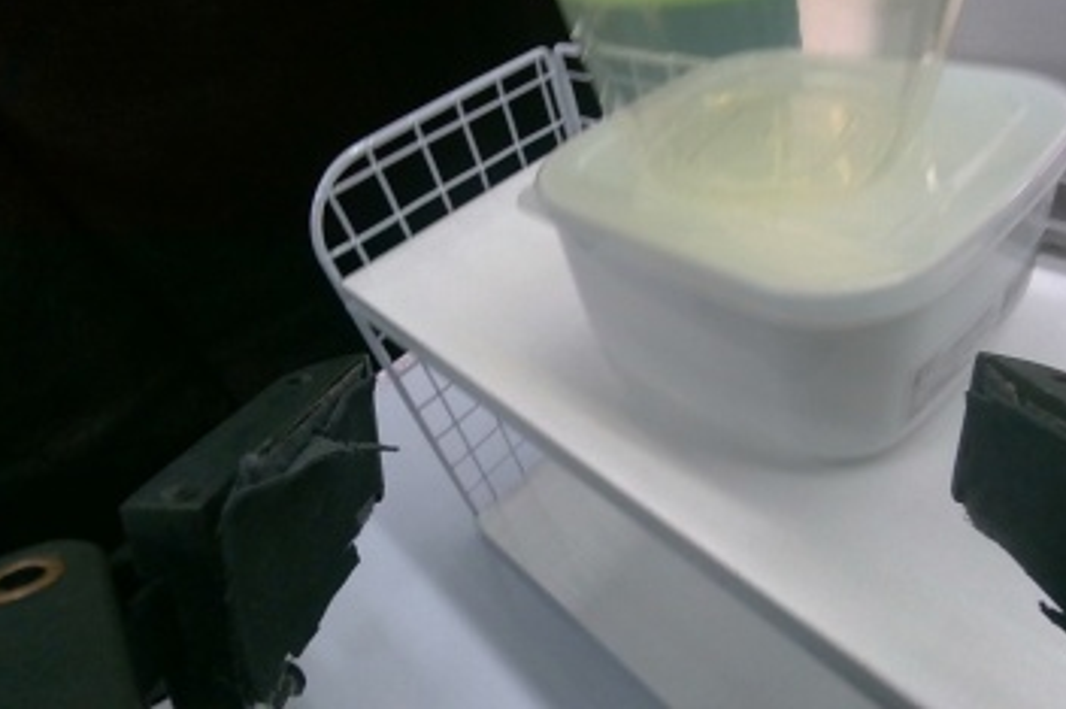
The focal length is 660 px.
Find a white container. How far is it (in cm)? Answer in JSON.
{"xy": [797, 310], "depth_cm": 13.4}
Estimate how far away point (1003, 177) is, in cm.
14.8
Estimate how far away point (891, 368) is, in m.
0.145
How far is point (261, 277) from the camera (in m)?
1.173
